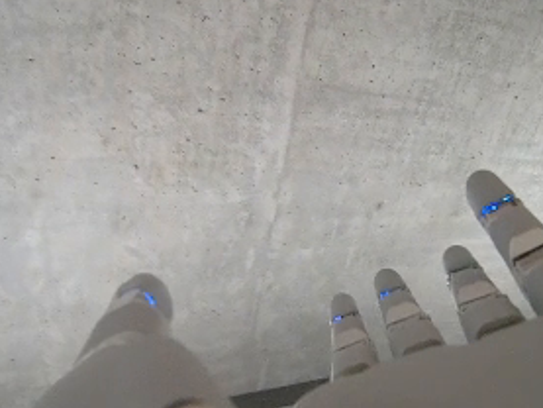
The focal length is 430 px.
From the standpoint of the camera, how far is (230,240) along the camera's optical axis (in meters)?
1.197

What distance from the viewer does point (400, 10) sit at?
1.026 m

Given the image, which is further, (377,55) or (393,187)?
(393,187)

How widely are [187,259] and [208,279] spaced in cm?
9.2

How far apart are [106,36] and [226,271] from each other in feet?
2.039

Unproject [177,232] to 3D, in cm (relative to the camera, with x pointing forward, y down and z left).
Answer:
(114.0, 7.1, 23.6)

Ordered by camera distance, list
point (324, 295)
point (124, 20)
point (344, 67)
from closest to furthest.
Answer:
point (124, 20) < point (344, 67) < point (324, 295)

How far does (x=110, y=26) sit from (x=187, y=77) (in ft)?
0.534

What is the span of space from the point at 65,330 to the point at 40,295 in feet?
0.419

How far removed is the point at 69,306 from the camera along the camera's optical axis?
45.65 inches

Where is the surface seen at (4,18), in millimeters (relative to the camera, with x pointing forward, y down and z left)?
(834, -295, 462)

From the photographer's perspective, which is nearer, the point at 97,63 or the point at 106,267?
the point at 97,63

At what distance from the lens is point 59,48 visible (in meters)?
0.876

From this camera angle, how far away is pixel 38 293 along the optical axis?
1.115 meters

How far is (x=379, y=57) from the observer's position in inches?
41.92

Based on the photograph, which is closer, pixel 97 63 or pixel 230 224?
pixel 97 63

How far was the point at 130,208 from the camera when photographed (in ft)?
3.515

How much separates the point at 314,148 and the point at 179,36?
0.405 meters

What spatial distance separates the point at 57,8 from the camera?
0.847 m

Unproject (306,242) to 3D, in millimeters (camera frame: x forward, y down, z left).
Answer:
(1281, 107, -109)

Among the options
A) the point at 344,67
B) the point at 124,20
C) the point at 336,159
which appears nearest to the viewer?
the point at 124,20

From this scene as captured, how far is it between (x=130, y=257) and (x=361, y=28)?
0.766 meters

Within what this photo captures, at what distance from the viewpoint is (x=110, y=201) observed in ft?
3.443
